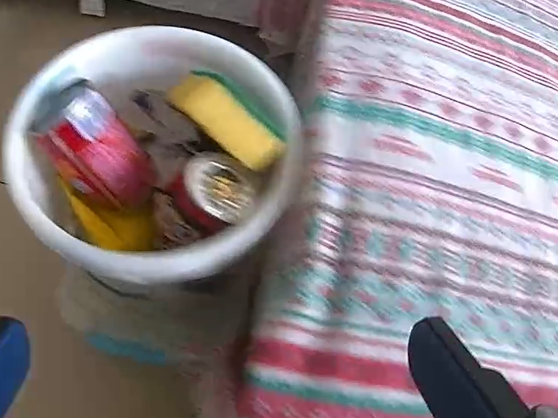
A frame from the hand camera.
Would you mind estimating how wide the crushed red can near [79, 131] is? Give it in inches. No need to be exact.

2 inches

